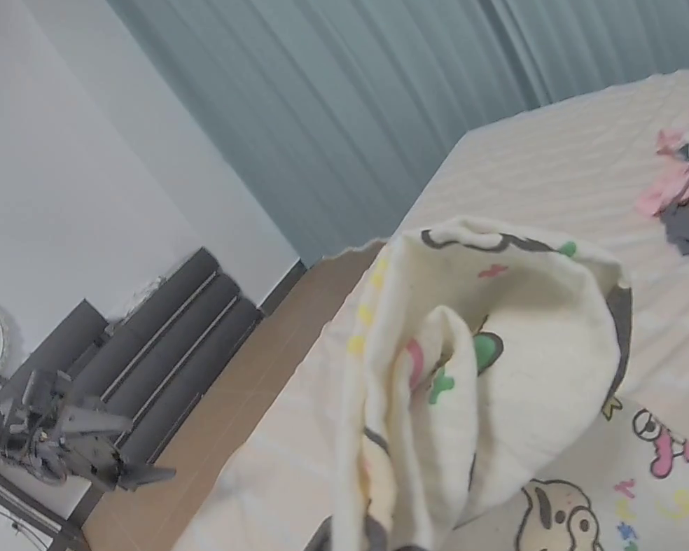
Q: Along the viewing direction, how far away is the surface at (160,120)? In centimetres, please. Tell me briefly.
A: Close to 183 cm.
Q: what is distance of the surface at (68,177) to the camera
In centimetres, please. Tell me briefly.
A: 155 cm or so.
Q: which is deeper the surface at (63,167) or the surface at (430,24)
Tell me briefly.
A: The surface at (63,167).
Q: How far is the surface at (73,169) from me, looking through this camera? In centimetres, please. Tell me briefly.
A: 156 cm.
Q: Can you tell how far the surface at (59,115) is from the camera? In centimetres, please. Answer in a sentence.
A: The depth is 151 cm.
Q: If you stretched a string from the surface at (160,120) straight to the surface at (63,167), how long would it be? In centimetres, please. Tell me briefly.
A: Somewhere around 58 cm.
